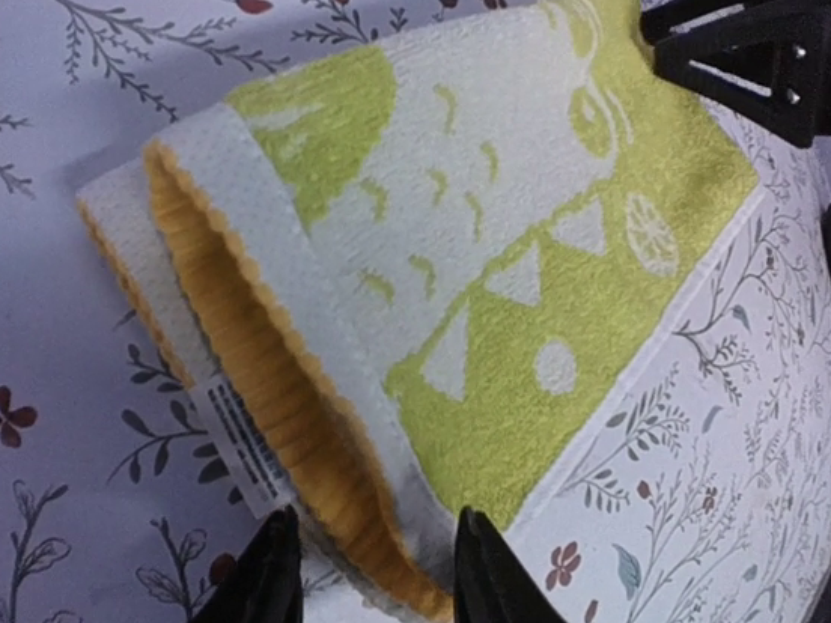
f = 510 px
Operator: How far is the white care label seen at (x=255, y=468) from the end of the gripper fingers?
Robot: 0.028 metres.
